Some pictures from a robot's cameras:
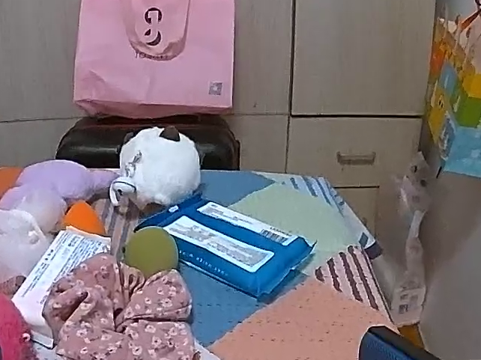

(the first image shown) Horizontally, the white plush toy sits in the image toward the left.
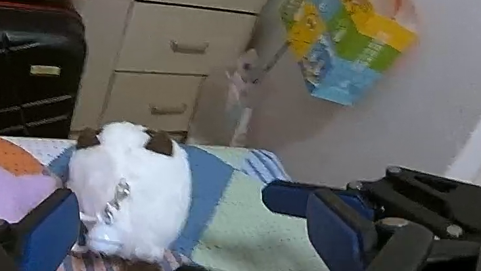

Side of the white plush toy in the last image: left.
